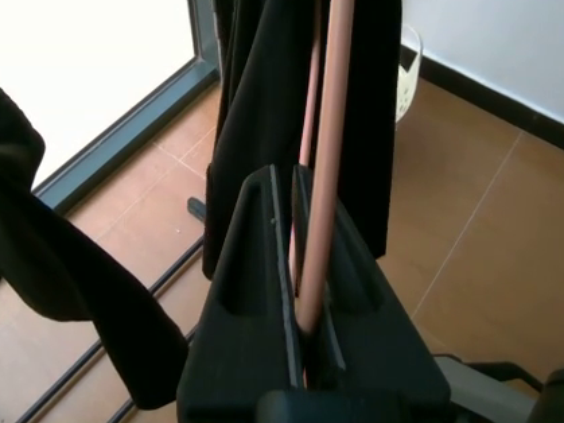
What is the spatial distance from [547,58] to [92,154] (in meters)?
1.37

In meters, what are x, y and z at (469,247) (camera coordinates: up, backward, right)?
(-0.100, -1.277, 0.525)

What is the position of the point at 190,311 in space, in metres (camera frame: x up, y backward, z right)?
(-0.267, -1.165, -0.246)

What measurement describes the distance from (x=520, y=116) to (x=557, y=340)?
692 millimetres

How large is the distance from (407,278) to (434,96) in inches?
27.53

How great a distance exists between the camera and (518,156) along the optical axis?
1439 mm

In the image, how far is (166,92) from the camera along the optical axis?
148.7 cm

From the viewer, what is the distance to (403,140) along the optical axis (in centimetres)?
146.3

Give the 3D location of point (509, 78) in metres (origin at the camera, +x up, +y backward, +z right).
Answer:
(0.406, -1.372, 0.691)

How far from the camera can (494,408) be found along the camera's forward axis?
961 mm

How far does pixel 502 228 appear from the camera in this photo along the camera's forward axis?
131.0 cm

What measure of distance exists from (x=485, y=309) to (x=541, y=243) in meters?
0.28

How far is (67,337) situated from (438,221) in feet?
3.55

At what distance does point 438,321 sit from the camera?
116.9 cm

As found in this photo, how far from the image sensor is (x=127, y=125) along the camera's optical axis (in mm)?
1411

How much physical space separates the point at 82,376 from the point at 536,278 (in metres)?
1.23

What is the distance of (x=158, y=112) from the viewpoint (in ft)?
4.72

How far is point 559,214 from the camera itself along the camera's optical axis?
1.34 metres
